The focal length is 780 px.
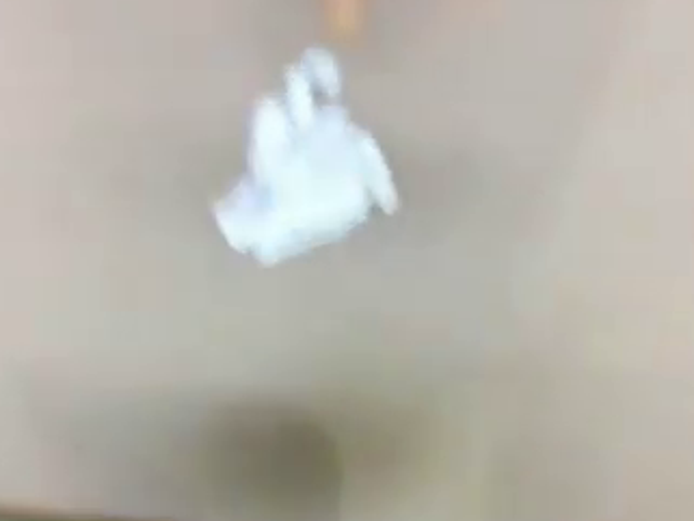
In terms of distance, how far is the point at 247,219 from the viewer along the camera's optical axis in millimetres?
273

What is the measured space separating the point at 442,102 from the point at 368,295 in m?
0.080

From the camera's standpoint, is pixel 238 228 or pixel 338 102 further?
pixel 338 102

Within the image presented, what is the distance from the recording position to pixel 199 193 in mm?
297

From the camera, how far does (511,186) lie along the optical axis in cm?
30.3

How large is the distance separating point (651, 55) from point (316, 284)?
0.554ft

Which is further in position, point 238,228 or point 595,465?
point 595,465

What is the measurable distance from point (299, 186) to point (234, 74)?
0.070m

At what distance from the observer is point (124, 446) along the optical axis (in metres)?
0.293

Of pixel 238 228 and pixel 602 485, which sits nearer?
pixel 238 228

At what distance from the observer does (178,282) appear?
0.970ft

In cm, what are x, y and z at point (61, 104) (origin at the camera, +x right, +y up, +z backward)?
(-11.0, 6.3, -29.5)

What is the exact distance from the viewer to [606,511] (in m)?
0.301

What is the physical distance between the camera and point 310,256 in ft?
0.979

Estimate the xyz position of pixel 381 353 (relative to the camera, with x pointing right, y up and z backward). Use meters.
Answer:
(0.013, -0.035, -0.298)

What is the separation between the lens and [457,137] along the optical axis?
11.91 inches

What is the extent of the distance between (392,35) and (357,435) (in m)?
0.155
